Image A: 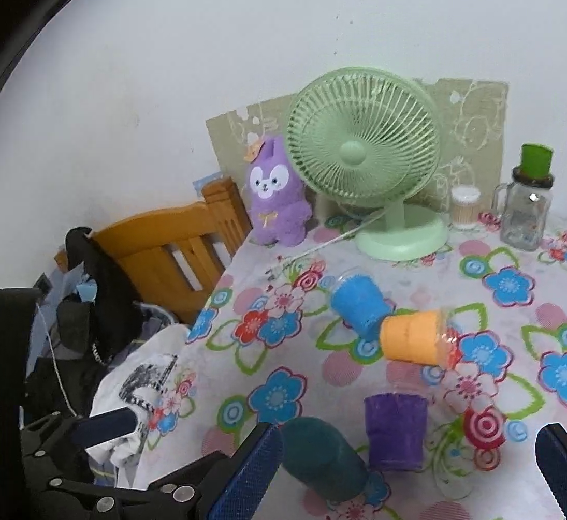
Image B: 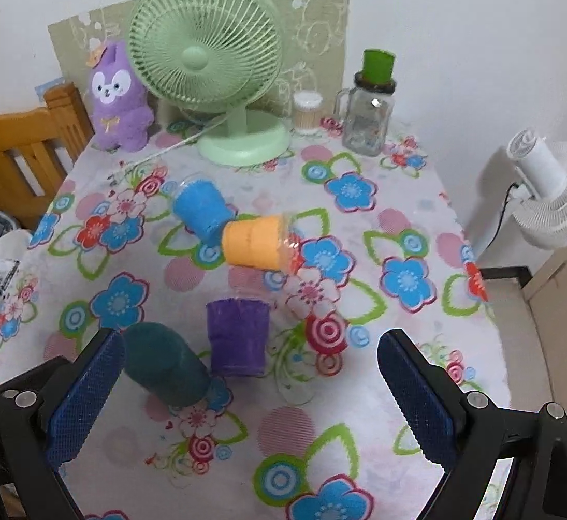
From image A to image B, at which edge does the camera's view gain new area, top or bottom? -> bottom
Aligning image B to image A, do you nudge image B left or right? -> right
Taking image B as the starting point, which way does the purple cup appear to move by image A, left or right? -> right
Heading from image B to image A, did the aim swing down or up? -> up
